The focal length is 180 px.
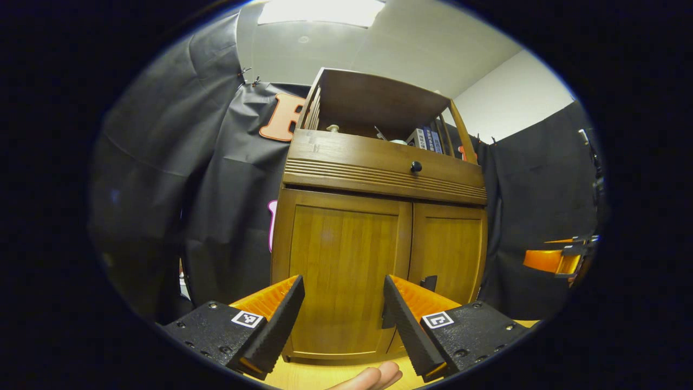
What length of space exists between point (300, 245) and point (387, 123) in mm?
734

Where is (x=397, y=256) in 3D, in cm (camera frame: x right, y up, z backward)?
(10.5, -13.5, -31.9)

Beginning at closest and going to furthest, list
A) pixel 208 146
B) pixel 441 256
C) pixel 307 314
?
pixel 307 314 → pixel 441 256 → pixel 208 146

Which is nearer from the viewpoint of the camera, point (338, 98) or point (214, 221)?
point (214, 221)

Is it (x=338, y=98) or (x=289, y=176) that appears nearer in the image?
(x=289, y=176)

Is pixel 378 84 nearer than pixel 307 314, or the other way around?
pixel 307 314

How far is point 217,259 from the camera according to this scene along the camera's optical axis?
18.57 inches

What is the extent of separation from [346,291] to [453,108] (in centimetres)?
78.7

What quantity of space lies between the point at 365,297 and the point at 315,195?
0.252m

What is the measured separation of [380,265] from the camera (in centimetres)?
31.0

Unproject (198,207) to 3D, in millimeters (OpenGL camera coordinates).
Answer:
(-507, -40, -438)

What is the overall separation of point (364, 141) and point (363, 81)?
0.397m

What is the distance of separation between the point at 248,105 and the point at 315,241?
79.4cm

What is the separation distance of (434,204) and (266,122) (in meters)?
0.762

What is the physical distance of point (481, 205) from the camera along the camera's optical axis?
378 mm

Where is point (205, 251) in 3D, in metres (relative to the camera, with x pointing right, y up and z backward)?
(-0.498, -0.218, -0.435)

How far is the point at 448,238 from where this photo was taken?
0.345 m

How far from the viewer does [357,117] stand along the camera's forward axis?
0.733 metres

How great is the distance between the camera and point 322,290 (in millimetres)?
282

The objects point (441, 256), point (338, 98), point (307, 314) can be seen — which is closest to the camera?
point (307, 314)

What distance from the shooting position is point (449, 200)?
1.157 feet

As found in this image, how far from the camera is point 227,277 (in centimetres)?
49.7

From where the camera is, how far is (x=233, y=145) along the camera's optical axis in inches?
22.20
